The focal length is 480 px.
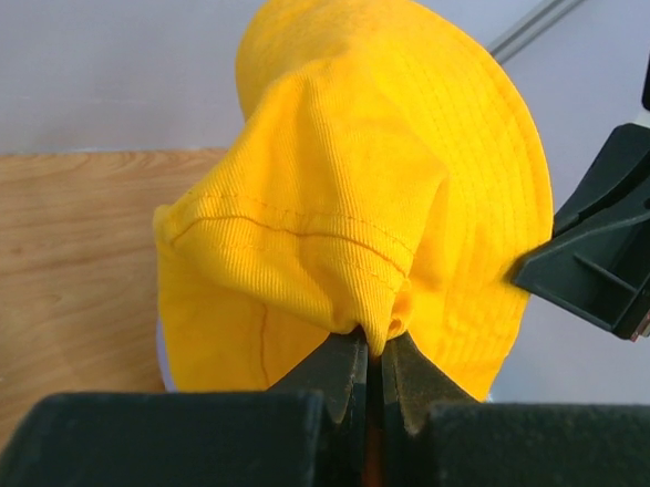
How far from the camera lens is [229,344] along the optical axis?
6.01 inches

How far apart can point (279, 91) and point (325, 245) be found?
0.151 ft

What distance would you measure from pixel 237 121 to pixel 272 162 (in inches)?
20.45

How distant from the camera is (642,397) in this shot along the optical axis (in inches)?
27.44

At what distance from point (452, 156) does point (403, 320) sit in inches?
2.74

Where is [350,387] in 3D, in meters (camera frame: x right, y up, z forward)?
(0.005, -0.025, 0.081)

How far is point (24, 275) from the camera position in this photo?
449 mm

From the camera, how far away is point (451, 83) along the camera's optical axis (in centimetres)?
16.3

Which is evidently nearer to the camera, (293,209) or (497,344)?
(293,209)

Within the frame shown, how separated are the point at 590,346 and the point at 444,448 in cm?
83.9

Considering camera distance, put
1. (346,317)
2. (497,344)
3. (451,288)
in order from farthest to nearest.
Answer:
(497,344)
(451,288)
(346,317)

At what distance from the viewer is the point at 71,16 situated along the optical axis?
1.228 ft

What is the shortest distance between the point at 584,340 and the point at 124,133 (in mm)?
727

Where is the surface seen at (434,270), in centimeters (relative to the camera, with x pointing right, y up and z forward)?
(3.9, -1.0, 16.6)

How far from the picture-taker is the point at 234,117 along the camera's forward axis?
0.612 metres

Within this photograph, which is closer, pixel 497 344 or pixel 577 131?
pixel 497 344

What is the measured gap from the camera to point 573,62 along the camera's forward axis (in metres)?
0.678

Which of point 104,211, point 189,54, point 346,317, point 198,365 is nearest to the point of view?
point 346,317

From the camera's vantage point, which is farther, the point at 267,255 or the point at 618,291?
the point at 618,291

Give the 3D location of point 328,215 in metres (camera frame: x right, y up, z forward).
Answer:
(0.001, 0.007, 0.120)

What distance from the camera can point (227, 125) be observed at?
620 mm

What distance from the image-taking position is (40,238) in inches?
18.52

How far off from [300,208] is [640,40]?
714 mm
